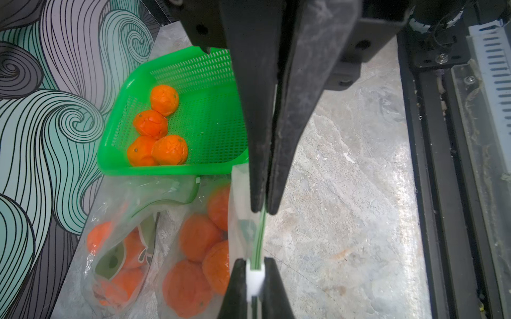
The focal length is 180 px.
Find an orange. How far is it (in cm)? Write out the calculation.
Location: (187, 291)
Opposite edges: (164, 299), (206, 279)
Size in pixels = √((206 − 164)² + (299 − 279)²) = 47 px
True size ≈ 7.4 cm
Distance from the camera = focal length × true size / size in pixels = 180 × 7.4 / 47 = 28.3 cm
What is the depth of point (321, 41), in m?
0.053
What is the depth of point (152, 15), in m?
0.674
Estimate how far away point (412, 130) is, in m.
0.281
